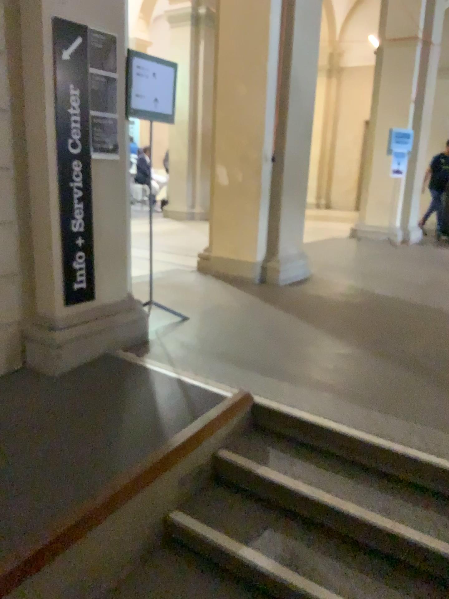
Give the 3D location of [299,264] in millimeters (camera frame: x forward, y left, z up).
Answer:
(4895, -717, 323)

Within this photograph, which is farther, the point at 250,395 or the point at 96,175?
the point at 96,175

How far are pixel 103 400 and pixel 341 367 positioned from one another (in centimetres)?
141

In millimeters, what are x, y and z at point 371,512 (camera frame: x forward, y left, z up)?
(1952, -566, -830)

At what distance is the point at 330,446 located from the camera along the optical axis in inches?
91.6

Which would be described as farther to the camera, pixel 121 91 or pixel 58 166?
pixel 121 91

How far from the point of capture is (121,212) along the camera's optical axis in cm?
312

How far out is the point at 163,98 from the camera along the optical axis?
343 cm

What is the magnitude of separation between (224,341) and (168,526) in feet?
4.79

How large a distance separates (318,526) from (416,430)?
64 cm

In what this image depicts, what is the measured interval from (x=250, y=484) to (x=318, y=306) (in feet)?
7.67

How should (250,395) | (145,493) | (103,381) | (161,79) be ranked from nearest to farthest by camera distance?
(145,493), (250,395), (103,381), (161,79)

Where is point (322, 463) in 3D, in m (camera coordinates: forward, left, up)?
(2.31, -0.44, -0.76)

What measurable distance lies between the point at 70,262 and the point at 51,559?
168cm

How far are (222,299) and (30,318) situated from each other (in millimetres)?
1867

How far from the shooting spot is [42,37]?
2496mm

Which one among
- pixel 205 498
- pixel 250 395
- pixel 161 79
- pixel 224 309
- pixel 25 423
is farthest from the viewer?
pixel 224 309

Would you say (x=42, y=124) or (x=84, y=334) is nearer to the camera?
(x=42, y=124)

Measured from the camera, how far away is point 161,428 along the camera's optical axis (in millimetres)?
2336

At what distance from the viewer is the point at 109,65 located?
2.85 meters

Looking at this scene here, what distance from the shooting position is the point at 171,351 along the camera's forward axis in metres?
3.16

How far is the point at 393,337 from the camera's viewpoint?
364cm

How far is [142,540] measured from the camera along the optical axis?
2.01 metres
